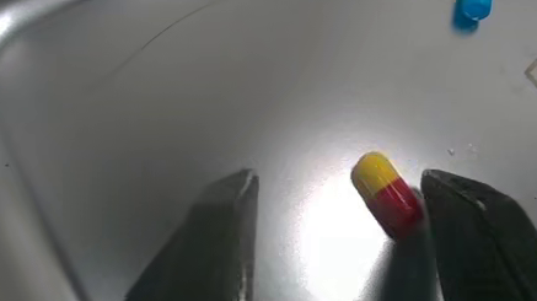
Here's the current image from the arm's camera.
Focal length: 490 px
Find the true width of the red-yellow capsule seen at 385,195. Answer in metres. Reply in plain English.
The real-world width of the red-yellow capsule seen at 385,195 is close to 0.010 metres.
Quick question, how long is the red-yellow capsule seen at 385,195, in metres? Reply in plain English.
The real-world length of the red-yellow capsule seen at 385,195 comes to approximately 0.019 metres.
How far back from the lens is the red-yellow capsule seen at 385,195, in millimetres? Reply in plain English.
The z-distance from the camera to the red-yellow capsule seen at 385,195 is 103 millimetres.
